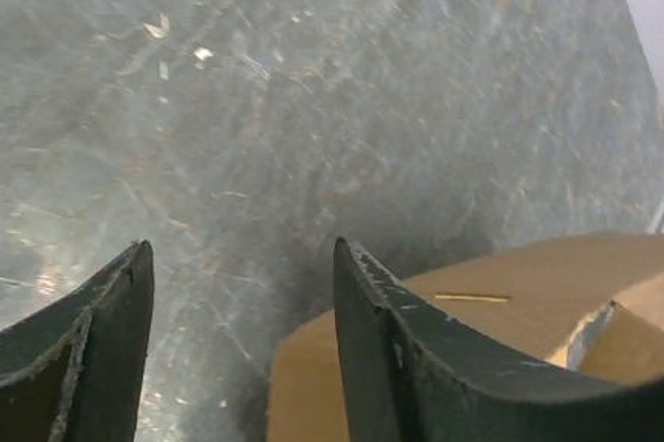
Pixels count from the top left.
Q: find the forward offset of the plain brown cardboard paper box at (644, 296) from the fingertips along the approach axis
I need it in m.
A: 0.010
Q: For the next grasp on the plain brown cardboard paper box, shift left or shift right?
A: right
